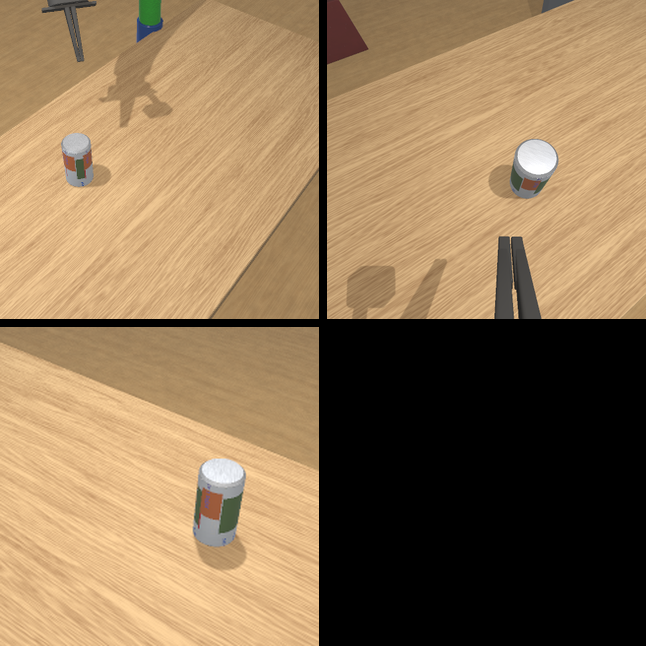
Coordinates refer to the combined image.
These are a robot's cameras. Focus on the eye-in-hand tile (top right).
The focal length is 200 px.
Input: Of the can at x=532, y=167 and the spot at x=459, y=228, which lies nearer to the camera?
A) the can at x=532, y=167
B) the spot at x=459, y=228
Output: A)
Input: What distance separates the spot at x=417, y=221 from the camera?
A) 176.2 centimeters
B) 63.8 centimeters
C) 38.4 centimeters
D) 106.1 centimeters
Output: C)
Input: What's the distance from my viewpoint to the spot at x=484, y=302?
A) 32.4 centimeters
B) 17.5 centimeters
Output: A)
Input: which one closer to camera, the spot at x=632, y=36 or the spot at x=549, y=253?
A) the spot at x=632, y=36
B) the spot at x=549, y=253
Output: B)
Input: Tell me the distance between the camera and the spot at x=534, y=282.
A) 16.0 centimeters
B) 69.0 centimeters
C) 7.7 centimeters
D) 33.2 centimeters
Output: D)
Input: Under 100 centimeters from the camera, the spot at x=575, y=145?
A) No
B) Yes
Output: B)
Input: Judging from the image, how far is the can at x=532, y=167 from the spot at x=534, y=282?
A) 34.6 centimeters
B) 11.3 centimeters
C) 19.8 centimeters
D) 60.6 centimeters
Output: C)
